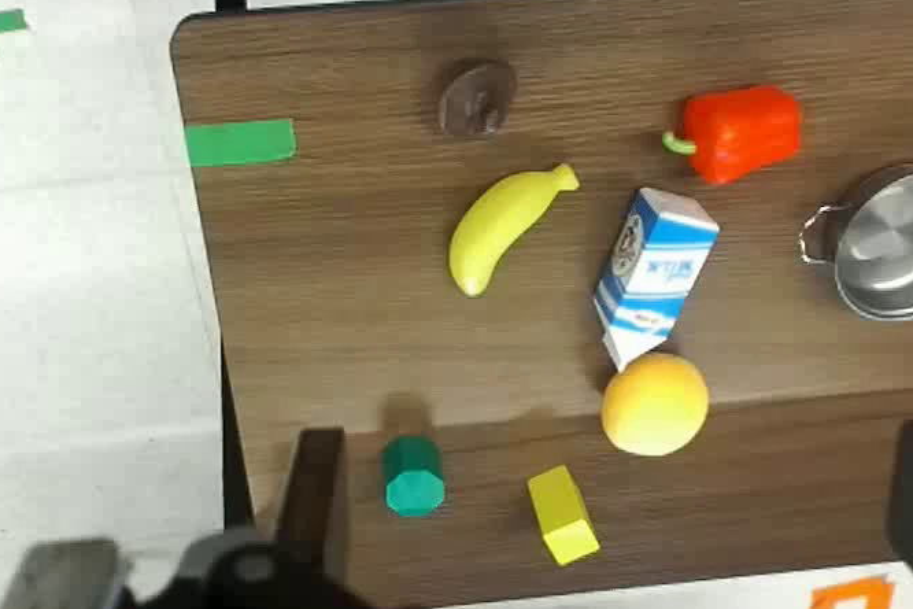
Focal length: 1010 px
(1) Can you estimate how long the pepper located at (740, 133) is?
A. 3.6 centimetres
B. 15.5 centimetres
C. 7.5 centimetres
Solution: C
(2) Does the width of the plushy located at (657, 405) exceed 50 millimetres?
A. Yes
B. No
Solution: A
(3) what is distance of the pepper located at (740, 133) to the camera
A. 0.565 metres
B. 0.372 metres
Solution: A
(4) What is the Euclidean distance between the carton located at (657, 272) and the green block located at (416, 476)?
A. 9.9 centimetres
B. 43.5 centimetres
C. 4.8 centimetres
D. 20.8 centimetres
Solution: D
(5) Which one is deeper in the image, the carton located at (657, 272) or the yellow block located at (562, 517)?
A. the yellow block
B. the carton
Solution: A
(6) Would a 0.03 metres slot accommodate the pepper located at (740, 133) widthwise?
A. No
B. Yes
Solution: A
